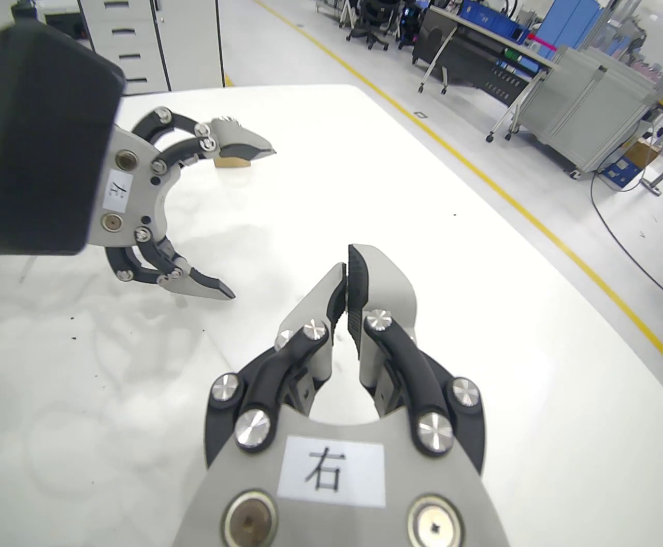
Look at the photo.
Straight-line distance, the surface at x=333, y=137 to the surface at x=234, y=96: twenty centimetres.
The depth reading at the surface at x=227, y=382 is seven centimetres.
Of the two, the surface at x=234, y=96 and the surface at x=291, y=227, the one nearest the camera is the surface at x=291, y=227.
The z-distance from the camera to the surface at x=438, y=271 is twenty-eight centimetres.
